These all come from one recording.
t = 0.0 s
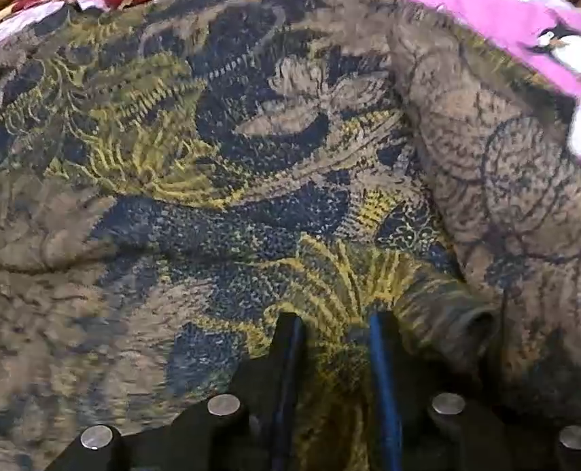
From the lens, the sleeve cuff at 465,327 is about 9.0 centimetres away.
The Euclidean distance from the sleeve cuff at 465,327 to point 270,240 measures 6.8 centimetres.
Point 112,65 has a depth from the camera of 19.1 centimetres.
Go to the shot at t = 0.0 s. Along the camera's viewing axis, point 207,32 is 17.7 centimetres out.
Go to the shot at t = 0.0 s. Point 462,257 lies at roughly 10.7 centimetres from the camera.
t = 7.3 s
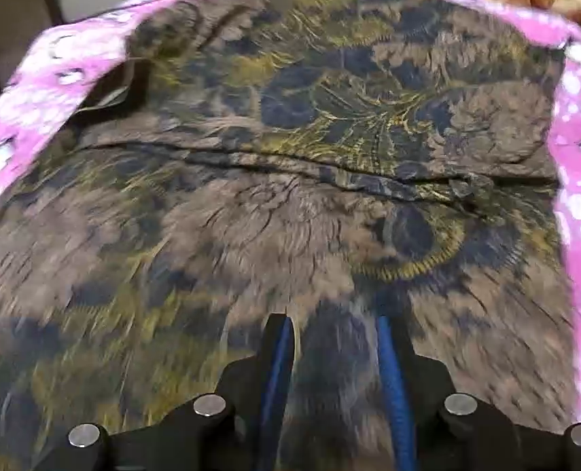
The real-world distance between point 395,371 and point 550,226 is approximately 17.6 centimetres.
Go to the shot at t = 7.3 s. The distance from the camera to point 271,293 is 21.8 centimetres.
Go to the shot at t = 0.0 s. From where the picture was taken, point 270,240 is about 13.6 centimetres away.
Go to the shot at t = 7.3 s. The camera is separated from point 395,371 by 9.1 centimetres.
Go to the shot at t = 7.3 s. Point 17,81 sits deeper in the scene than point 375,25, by 18.2 centimetres.
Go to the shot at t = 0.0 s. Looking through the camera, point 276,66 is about 15.7 centimetres away.
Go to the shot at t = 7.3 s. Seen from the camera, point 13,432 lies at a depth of 17.5 centimetres.
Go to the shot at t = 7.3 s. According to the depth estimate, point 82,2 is 152.4 centimetres from the camera.
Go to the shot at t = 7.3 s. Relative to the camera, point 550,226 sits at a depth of 20.8 centimetres.
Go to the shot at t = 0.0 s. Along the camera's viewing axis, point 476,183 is 9.6 centimetres out.
